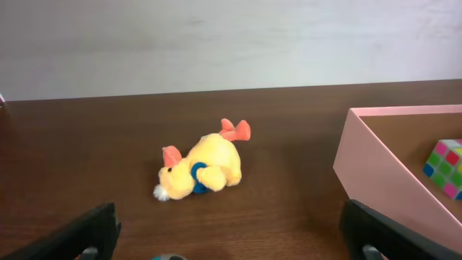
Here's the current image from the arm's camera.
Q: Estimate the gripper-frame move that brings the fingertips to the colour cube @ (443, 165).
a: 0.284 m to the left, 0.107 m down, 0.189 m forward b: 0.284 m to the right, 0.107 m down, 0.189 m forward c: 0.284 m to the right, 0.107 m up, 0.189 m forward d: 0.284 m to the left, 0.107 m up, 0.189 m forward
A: b: 0.284 m to the right, 0.107 m down, 0.189 m forward
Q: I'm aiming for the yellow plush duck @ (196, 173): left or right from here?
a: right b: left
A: b: left
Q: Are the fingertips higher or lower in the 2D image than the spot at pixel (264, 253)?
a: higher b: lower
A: a: higher
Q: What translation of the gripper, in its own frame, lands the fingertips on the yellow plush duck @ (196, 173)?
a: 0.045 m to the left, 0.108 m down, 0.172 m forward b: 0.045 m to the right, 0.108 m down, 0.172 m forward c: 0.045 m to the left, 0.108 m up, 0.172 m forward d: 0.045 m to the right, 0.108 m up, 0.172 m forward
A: a: 0.045 m to the left, 0.108 m down, 0.172 m forward
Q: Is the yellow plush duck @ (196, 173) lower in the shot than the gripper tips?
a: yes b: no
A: b: no
